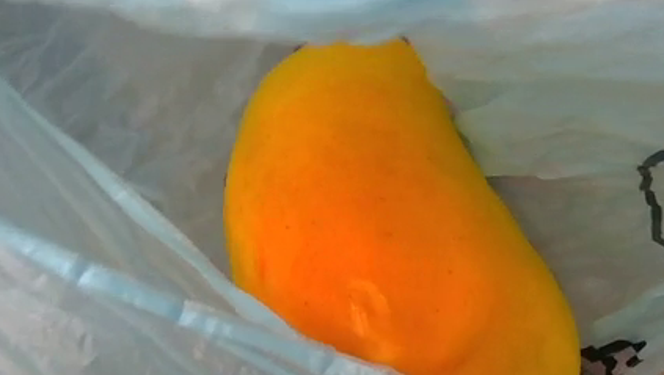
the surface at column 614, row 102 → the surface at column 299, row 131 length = 5.6 cm
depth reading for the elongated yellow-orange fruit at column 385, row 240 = 10.8 cm
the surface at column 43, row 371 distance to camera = 9.2 cm
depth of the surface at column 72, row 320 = 9.3 cm
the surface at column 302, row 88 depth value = 12.3 cm
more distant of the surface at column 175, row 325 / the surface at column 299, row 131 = the surface at column 299, row 131
